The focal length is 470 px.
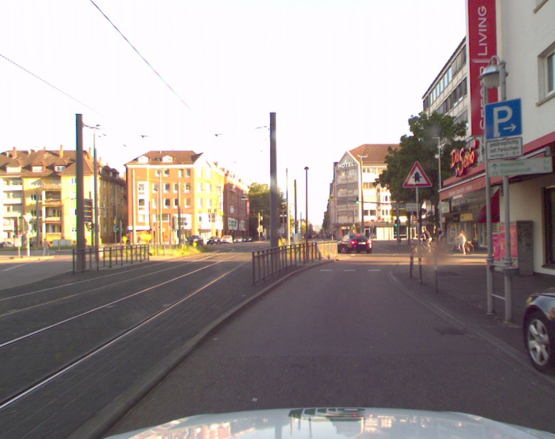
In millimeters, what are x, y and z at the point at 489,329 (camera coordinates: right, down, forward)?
(3259, 1660, 6828)

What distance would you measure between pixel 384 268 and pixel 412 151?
2248 cm

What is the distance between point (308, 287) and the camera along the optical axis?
13.5 meters

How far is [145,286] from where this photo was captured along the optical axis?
46.4 ft

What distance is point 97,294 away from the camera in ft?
40.0

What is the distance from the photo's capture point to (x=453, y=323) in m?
7.56

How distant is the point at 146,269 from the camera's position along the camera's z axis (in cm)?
2140

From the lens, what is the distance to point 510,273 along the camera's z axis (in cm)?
1465

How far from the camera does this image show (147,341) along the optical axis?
6567 millimetres

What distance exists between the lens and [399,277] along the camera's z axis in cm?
1515

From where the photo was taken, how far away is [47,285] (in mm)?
15115

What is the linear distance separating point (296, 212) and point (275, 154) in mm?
23743

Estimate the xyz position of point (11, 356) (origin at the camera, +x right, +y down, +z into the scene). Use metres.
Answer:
(-3.26, 1.68, 6.11)

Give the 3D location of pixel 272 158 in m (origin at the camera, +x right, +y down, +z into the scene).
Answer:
(-0.14, -2.49, 19.79)

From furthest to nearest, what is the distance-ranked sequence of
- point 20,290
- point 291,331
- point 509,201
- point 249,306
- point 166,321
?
point 509,201 > point 20,290 > point 249,306 > point 166,321 > point 291,331

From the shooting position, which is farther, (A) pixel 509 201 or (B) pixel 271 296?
(A) pixel 509 201

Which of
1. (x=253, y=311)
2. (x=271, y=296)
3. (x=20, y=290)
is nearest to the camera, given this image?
(x=253, y=311)

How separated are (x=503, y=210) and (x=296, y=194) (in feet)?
91.9

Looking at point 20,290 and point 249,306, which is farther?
point 20,290

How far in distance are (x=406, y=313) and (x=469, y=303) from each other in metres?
1.68

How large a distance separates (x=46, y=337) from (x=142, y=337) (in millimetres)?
1489

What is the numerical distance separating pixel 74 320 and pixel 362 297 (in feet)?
20.3

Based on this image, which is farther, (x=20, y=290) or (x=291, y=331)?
(x=20, y=290)
